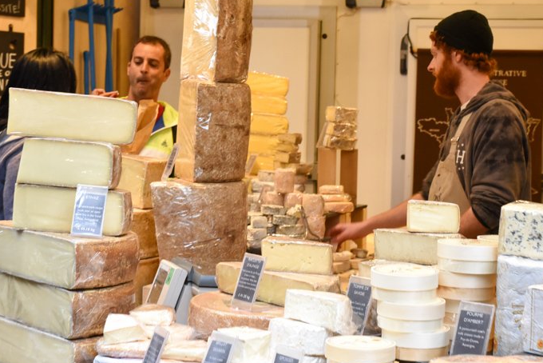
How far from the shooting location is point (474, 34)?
335cm

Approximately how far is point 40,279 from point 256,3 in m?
5.00

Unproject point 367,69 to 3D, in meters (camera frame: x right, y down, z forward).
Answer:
(0.74, -0.85, 6.85)

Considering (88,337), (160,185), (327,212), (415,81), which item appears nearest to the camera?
(88,337)

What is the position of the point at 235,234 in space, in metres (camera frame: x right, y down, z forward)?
(-0.12, 0.17, 2.96)

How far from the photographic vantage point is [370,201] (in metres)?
6.89

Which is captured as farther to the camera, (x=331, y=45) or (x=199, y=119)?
(x=331, y=45)

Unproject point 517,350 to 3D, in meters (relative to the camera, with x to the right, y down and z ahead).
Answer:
(0.52, 0.36, 1.91)

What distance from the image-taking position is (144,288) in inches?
108

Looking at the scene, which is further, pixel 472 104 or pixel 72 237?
pixel 472 104

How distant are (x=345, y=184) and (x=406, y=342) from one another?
3.06 m

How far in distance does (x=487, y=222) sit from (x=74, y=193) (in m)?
1.42

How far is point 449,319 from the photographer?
6.80ft

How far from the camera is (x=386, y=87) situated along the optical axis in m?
6.81

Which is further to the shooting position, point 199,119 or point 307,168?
point 307,168

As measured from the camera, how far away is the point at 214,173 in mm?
2925

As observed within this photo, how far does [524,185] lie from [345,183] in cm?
186

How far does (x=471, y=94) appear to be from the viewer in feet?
11.3

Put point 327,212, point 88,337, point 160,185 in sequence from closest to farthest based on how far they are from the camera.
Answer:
1. point 88,337
2. point 160,185
3. point 327,212

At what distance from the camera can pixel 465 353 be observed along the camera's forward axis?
1.86 meters

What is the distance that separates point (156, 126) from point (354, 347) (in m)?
2.44

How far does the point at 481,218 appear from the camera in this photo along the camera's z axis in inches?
120

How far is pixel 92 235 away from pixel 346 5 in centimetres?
489
